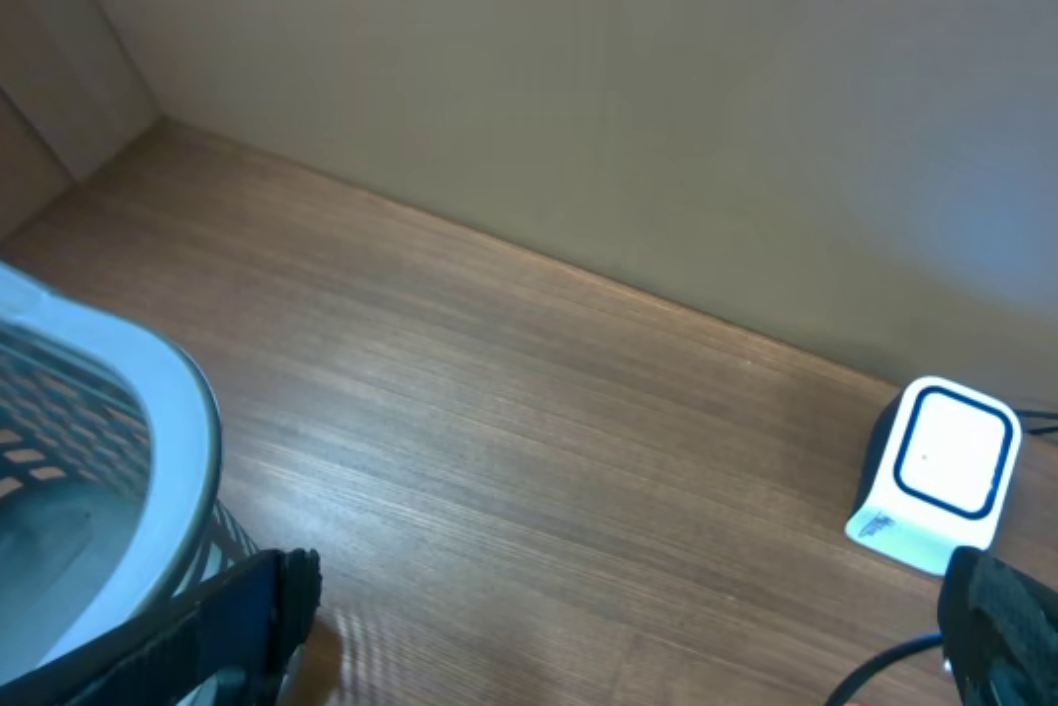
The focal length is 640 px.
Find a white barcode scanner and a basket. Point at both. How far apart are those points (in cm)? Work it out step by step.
White barcode scanner: pixel (944, 445), depth ≈ 46.4 cm
Basket: pixel (113, 530), depth ≈ 42.9 cm
Difference across the image ≈ 58.1 cm
Depth difference = 46.4 - 42.9 = 3.5 cm
Straight-line distance = √(difference across the image² + depth difference²) = √(58.1² + 3.5²) = 58.2 cm
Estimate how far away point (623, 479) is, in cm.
50.7
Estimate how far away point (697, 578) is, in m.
0.47
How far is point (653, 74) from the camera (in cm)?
43.3
